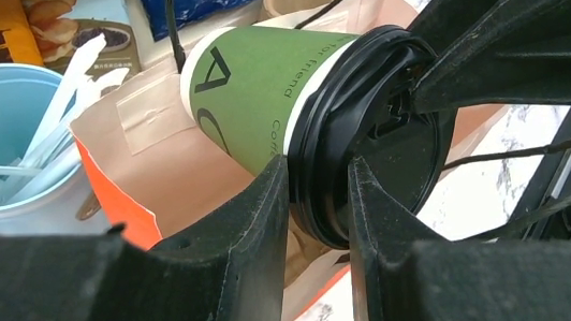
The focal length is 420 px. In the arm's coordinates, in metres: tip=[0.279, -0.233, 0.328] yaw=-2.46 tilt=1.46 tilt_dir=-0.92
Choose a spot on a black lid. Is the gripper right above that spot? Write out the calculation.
Black lid: pixel (371, 146)
Going straight down, the gripper lands at: (319, 166)
Gap right in the image ≈ 0.017 m
Gap up in the image ≈ 0.008 m
Image right, in the arm's axes = (cos(yaw), sin(yaw)) = (cos(-2.46), sin(-2.46)) = (-0.777, -0.630)
Image up, in the arm's axes = (-sin(yaw), cos(yaw)) = (0.630, -0.777)
Move = gap right × image right + gap up × image up = 0.017 × (-0.777, -0.630) + 0.008 × (0.630, -0.777) = (-0.008, -0.017) m
New position = tip + move = (0.279, -0.233) + (-0.008, -0.017) = (0.271, -0.250) m
Length of the move = √((-0.008)² + (-0.017)²) = 0.019 m
Lined up (within 0.02 m)? 0.019 < 0.02, so yes
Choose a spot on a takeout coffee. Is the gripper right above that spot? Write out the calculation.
Takeout coffee: pixel (260, 92)
Going straight down, the gripper lands at: (319, 166)
Gap right in the image ≈ -0.024 m
Gap up in the image ≈ 0.029 m
Image right, in the arm's axes = (cos(yaw), sin(yaw)) = (cos(-2.46), sin(-2.46)) = (-0.777, -0.630)
Image up, in the arm's axes = (-sin(yaw), cos(yaw)) = (0.630, -0.777)
Move = gap right × image right + gap up × image up = -0.024 × (-0.777, -0.630) + 0.029 × (0.630, -0.777) = (0.037, -0.007) m
New position = tip + move = (0.279, -0.233) + (0.037, -0.007) = (0.316, -0.240) m
Length of the move = √(0.037² + (-0.007)²) = 0.038 m
Lined up (within 0.02 m)? 0.038 ≥ 0.02, so no
